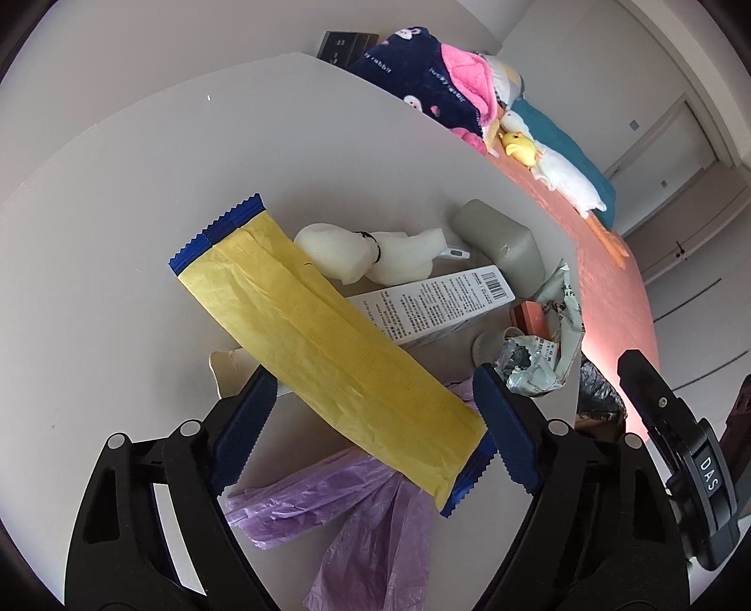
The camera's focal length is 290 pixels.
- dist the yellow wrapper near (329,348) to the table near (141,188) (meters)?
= 0.164
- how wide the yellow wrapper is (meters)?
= 0.037
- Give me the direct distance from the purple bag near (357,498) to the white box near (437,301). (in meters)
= 0.101
